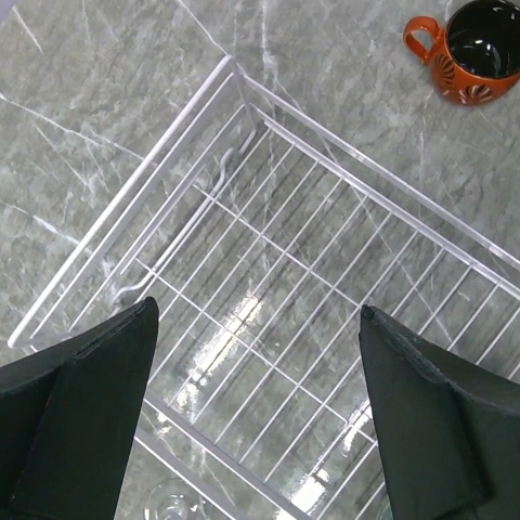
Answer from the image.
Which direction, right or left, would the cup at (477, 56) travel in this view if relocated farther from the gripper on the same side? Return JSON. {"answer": "right"}
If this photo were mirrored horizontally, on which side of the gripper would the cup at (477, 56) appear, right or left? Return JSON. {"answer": "left"}
